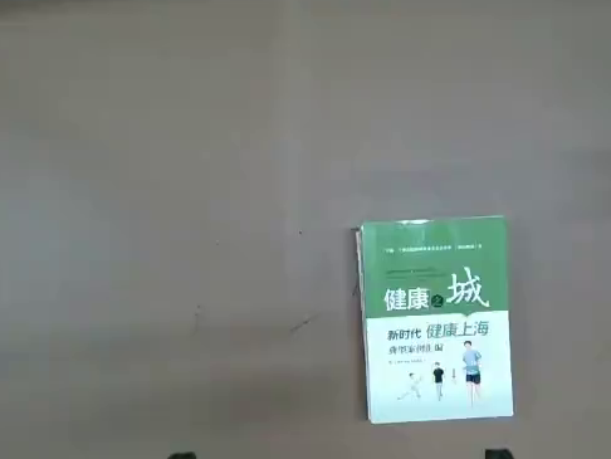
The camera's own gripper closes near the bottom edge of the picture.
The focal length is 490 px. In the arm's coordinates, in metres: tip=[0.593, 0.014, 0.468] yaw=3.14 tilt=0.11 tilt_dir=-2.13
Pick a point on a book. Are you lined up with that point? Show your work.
Book: at (434, 274)
Going straight down, the gripper lands at: (346, 318)
Gap right in the image ~ 0.104 m
Gap up in the image ~ 0.053 m
Image right, in the arm's axes = (cos(yaw), sin(yaw)) = (cos(3.14), sin(3.14)) = (-1.000, 0.002)
Image up, in the arm's axes = (-sin(yaw), cos(yaw)) = (-0.002, -1.000)
Move = gap right * image right + gap up * image up = 0.104 * (-1.000, 0.002) + 0.053 * (-0.002, -1.000) = (-0.104, -0.053) m
Target = tip + move = (0.593, 0.014) + (-0.104, -0.053) = (0.489, -0.039) m
Distance to move = sqrt((-0.104)**2 + (-0.053)**2) = 0.117 m
Lined up (within 0.02 m)? 0.117 >= 0.02, so no
